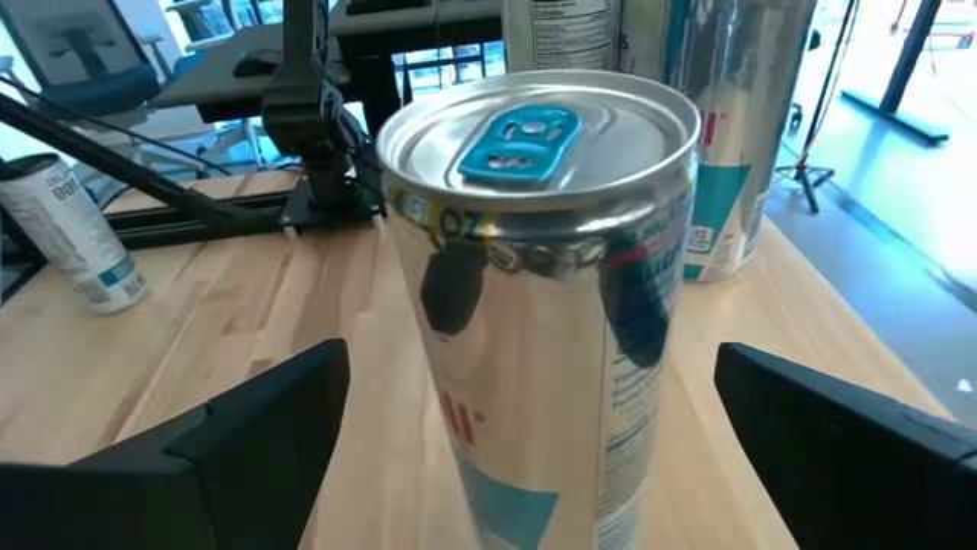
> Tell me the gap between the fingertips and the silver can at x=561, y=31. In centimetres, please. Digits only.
16.9
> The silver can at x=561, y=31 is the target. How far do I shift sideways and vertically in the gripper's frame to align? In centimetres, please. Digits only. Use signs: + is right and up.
(1.7, 8.0)
